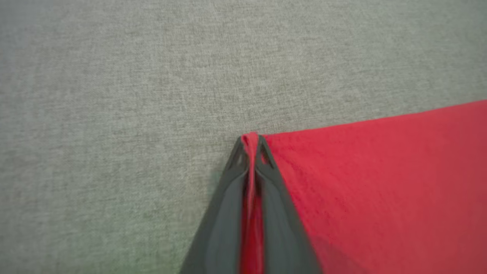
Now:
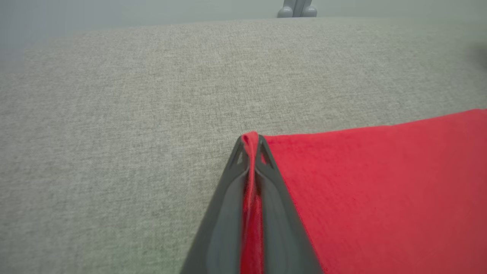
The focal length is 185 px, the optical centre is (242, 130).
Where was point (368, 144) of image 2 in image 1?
[391, 132]
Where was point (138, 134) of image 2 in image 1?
[117, 116]
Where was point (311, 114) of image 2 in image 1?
[329, 93]
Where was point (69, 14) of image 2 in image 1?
out of view
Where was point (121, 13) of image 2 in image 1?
out of view
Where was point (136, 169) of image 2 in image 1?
[118, 162]
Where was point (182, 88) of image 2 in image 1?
[170, 53]
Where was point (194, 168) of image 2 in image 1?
[189, 160]
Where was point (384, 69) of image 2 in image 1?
[414, 37]
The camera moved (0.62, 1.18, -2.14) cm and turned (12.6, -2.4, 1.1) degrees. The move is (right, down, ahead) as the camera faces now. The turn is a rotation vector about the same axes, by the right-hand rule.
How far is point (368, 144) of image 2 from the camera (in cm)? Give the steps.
Match in image 1: (391, 132)
Lens distortion: small
Corrected for the turn = (391, 132) rotated by (-12.6, 2.4, -1.1) degrees = (409, 171)
Shift in x = 409 - 368 = 41 px
Pixels from centre = 409 - 242 = 167 px
Depth = (focal length * move right - pixels from centre * move ahead) / shift = (185 * 0.62 - 167 * (-2.14)) / 41 = (114.7 - (-357.38)) / 41 = 472.08 / 41 = 11.5 cm
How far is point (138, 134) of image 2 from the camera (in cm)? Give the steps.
Match in image 1: (117, 116)
Lens distortion: small
Corrected for the turn = (117, 116) rotated by (-12.6, 2.4, -1.1) degrees = (127, 159)
Shift in y = 159 - 134 = 25 px
Pixels from centre = 159 - 130 = 29 px
Depth = (focal length * move down - pixels from centre * move ahead) / shift = (185 * 1.18 - 29 * (-2.14)) / 25 = (218.3 - (-62.06)) / 25 = 280.36 / 25 = 11.2 cm
